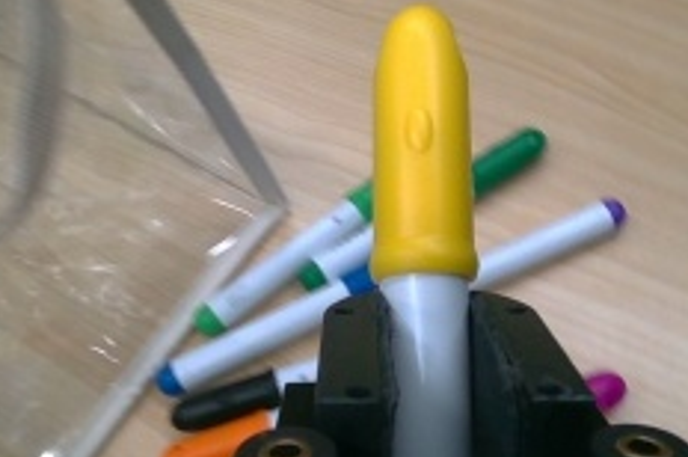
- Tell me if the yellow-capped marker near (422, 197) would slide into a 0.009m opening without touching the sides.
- No.
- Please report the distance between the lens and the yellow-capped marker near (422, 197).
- Approximately 118mm.
